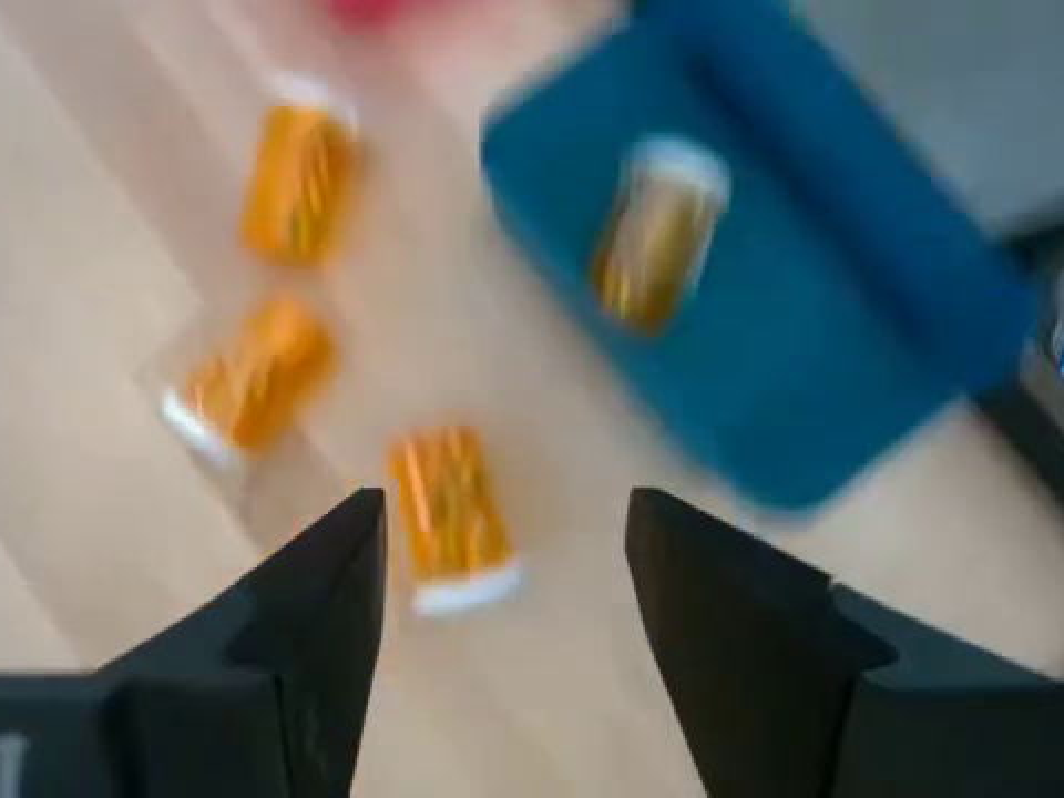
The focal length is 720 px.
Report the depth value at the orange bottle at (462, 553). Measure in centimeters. About 29.4 centimeters.
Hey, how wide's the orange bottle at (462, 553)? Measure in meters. About 0.039 meters.
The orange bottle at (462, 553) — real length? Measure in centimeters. About 7.7 centimeters.
